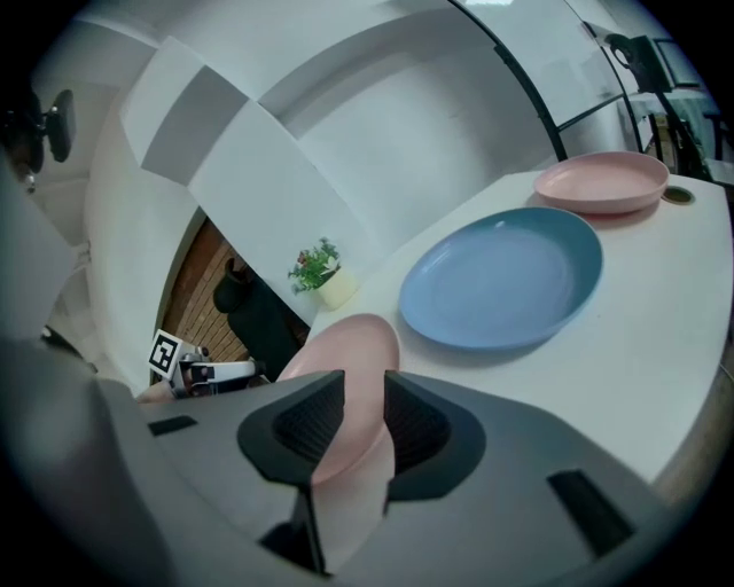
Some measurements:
- Please tell me the depth of the point at (490, 358) as seen from the camera. Answer in mm.
- From the lens, the point at (490, 358) is about 131 millimeters away.
- Farther one, the point at (373, 397) or the point at (439, 283)?
- As for the point at (373, 397) and the point at (439, 283), the farther away is the point at (439, 283).
- Need depth of the point at (247, 351) from the camera. Answer in mm.
- From the viewpoint of this photo, the point at (247, 351) is 1023 millimeters away.
- The point at (209, 308) is how far from the camera? Answer in mm.
- The distance between the camera and the point at (209, 308) comes out to 888 millimeters.
- I need to know: is the point at (395, 140) nearer the camera than the point at (244, 366) is? Write 1 for yes and 0 for no.
- 0
- how far away is the point at (395, 140) from the point at (244, 366)
Answer in mm.
- The distance separating the point at (244, 366) and the point at (395, 140) is roughly 830 millimeters.
